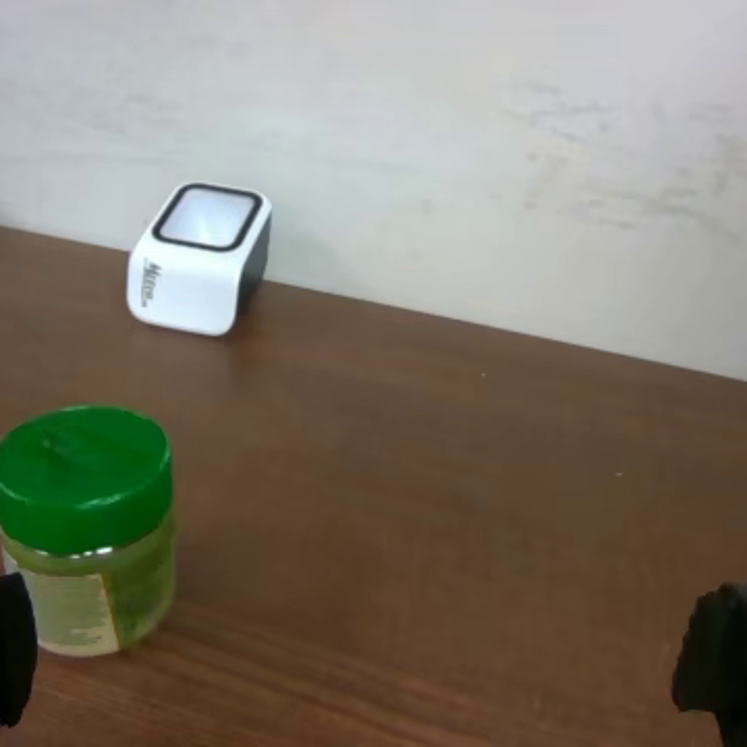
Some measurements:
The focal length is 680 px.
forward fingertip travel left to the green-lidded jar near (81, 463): 5.7 in
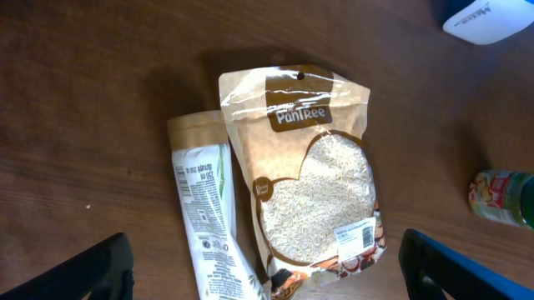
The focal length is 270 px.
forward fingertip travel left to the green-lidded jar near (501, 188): 8.0 in
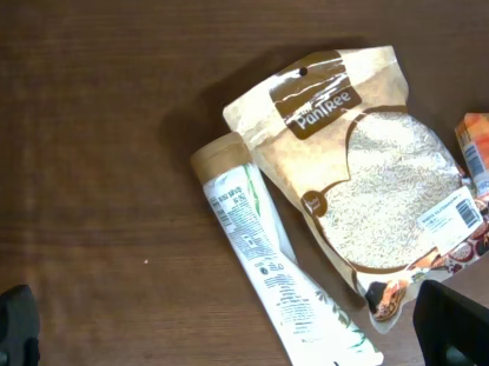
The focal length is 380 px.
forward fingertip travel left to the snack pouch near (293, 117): 10.0 in
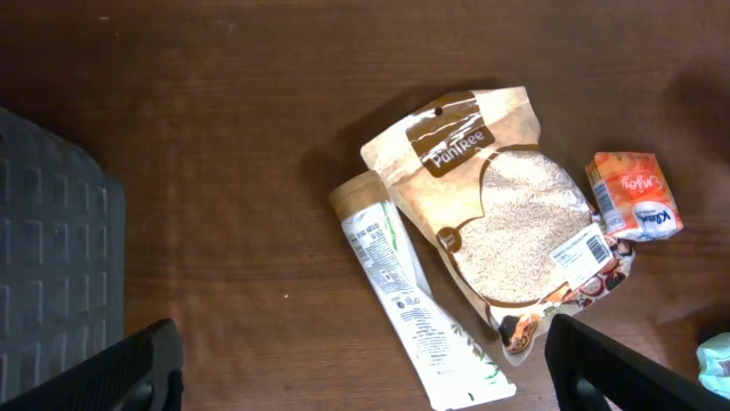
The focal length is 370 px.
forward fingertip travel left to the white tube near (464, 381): 5.4 in
